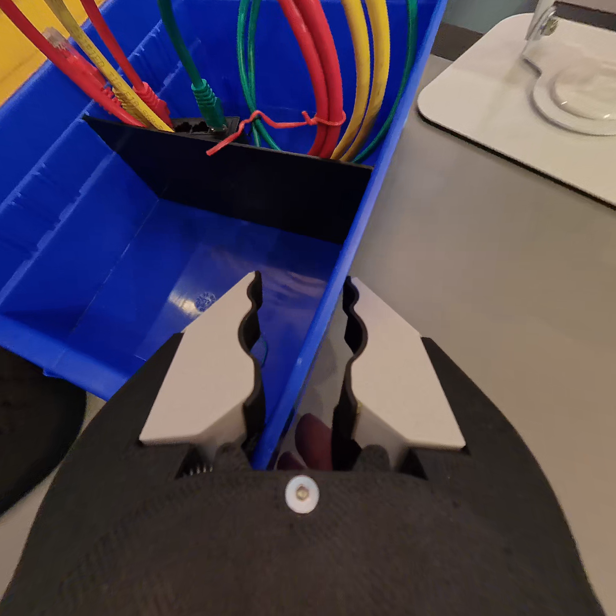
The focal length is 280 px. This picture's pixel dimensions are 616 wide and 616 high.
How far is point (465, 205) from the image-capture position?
0.21 meters

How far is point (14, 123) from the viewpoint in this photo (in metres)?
0.15

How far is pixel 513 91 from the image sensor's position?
0.769 feet

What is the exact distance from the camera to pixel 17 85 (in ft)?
0.91

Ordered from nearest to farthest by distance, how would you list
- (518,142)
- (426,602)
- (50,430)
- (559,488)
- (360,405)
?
(426,602), (360,405), (559,488), (50,430), (518,142)

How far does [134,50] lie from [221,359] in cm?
25.1

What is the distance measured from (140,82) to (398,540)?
0.26m

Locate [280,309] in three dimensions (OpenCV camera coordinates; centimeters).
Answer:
(-2.0, 0.1, 19.4)

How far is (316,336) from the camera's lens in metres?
0.09

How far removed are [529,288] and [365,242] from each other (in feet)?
0.36

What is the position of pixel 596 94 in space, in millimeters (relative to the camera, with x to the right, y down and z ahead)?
(218, -162, 214)

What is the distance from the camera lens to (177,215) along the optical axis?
230 millimetres

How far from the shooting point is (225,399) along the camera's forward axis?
7.1cm

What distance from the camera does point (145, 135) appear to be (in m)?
0.17

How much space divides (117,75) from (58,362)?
0.554 ft

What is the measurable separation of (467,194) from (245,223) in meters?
0.17

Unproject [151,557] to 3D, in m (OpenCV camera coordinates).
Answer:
(-0.024, 0.038, 0.042)

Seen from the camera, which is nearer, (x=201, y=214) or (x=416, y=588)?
(x=416, y=588)

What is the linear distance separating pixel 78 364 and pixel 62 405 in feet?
0.20

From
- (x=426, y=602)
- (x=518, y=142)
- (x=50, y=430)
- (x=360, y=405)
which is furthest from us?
(x=518, y=142)

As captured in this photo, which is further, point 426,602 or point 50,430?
point 50,430

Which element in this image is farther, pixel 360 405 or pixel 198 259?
pixel 198 259

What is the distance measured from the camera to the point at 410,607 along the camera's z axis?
39 mm
